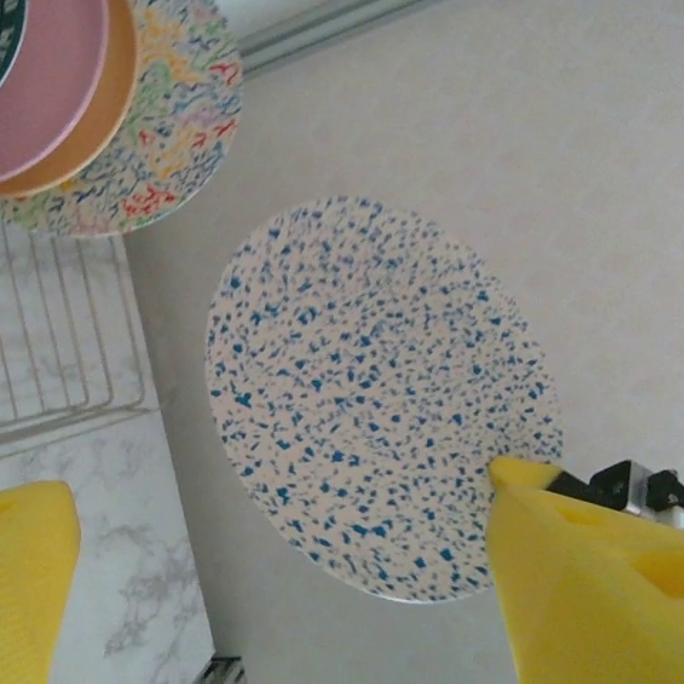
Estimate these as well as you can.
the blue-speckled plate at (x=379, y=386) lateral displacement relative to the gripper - Right 0.058 m.
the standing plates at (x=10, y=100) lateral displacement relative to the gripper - Left 0.161 m.
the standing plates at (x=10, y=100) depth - 0.321 m.
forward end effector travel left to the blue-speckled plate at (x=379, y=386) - 0.216 m.
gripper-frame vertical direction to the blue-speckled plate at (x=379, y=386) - Down.
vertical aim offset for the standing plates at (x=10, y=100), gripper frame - Up 0.035 m.
